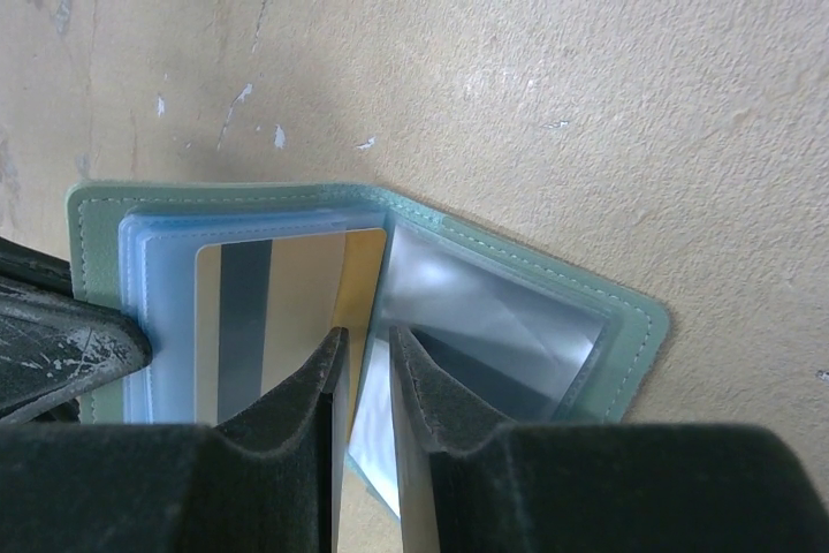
Input: To place the blue pockets at (159, 312) at the pale leaf at (372, 421), which direction across the image would it travel, left or right?
Output: Right
Input: Camera-relative depth: does the pale leaf at (372, 421) move closer or farther to get to the blue pockets at (159, 312)?
Output: Closer
Input: Say right or left: where are the gripper jaws relative to the credit card at (270, 312) in the photo?
Output: Right
Input: is the credit card at (270, 312) down or up from the pale leaf at (372, 421) in the photo? one word answer
Output: Up
Input: Which direction in the image, down or up, should the blue pockets at (159, 312) be moved toward the pale leaf at (372, 421)?
Output: Down
